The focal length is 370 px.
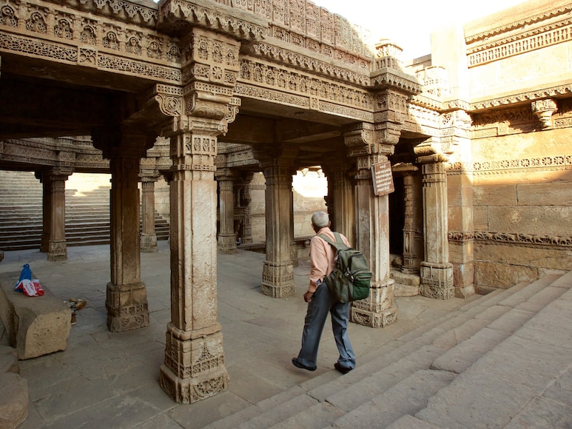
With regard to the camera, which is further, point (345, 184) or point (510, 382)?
point (345, 184)

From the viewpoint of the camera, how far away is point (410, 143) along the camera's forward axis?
820cm

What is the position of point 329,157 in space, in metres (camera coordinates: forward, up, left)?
(9.63, 1.46, -1.10)

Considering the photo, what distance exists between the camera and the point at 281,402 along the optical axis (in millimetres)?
3471

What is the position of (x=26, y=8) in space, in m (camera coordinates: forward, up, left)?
(2.80, 1.65, 2.08)

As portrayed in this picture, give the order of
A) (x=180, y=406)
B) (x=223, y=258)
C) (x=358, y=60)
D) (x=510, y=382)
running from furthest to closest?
(x=223, y=258), (x=358, y=60), (x=180, y=406), (x=510, y=382)

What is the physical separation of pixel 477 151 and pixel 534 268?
2582 mm

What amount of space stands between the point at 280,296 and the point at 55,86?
18.0 feet

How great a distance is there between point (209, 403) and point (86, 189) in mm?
20877

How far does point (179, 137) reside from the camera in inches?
146

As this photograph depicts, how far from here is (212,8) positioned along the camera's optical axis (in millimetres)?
3498

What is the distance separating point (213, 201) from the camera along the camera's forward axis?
3.86 meters

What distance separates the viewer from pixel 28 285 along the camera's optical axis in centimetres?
491

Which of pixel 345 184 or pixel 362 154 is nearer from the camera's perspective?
pixel 362 154

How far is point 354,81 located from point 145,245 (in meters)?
11.0

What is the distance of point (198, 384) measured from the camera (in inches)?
142

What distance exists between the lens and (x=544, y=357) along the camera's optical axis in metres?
3.30

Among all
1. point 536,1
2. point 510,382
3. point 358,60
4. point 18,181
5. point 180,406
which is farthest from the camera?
point 18,181

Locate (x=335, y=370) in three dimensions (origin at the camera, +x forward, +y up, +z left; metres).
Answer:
(4.34, -1.82, -0.56)

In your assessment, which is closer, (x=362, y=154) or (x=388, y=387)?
(x=388, y=387)

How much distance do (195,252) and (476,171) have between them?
6.90 meters

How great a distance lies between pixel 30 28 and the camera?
2825 millimetres

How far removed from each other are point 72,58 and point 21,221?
16164 millimetres
